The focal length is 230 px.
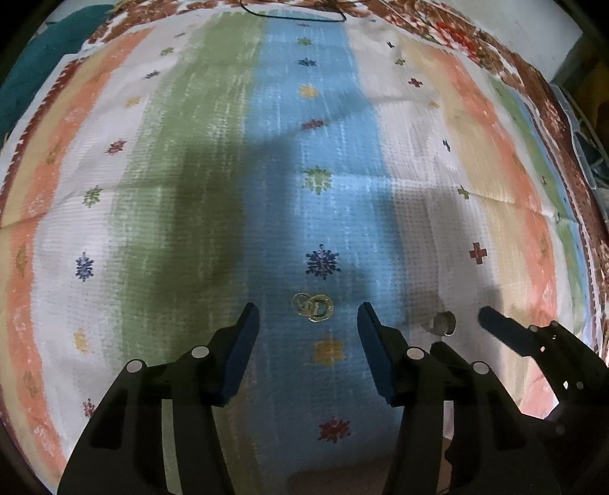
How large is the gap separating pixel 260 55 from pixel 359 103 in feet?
0.44

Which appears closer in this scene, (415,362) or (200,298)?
(415,362)

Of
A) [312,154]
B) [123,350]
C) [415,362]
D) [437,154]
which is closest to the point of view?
[415,362]

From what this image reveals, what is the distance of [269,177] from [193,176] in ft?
0.19

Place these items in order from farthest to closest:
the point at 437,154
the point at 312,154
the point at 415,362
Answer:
the point at 437,154
the point at 312,154
the point at 415,362

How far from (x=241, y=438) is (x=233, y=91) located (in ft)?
0.92

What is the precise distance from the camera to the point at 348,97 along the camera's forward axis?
0.19 meters

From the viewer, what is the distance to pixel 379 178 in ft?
0.55

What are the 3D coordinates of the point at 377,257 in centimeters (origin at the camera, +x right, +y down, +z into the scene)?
(4.6, 0.4, 15.4)

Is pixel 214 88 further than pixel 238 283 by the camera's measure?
Yes

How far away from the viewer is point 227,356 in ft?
0.25

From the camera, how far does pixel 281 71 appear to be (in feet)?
0.63

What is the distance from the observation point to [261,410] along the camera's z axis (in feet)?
0.39

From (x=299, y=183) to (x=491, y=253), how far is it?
0.609 ft

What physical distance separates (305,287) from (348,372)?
6.3 cm

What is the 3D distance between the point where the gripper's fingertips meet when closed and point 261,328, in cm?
3.0

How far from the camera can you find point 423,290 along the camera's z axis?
0.504 feet

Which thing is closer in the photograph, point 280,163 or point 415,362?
point 415,362

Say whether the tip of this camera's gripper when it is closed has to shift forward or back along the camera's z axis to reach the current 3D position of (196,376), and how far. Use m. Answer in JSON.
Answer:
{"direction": "back", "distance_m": 0.066}

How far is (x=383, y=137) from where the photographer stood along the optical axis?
18.0 cm

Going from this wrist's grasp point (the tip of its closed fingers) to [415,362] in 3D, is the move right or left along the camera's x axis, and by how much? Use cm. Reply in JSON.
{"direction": "right", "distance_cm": 3.9}

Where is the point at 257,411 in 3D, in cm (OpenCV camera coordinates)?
(-3.2, 9.9, 11.7)

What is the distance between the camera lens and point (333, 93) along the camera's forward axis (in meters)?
0.19

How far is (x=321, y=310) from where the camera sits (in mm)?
143

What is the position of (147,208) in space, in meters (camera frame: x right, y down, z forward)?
(-0.115, -0.031, 0.137)

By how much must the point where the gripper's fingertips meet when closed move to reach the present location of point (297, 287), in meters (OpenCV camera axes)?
(-0.006, -0.012, 0.014)

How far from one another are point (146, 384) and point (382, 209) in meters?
0.17
